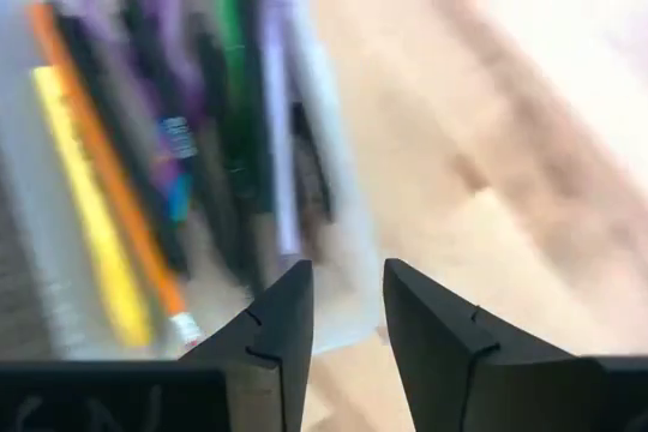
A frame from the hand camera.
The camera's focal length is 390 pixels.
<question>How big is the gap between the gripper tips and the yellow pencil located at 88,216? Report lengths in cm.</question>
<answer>14.3 centimeters</answer>
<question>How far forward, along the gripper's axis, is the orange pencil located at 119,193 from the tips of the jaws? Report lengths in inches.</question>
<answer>3.2 inches</answer>
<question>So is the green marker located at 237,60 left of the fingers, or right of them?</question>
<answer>left</answer>
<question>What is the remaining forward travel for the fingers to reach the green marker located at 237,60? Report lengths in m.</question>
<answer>0.095 meters</answer>
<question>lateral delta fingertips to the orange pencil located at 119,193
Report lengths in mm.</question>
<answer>left: 106 millimeters</answer>
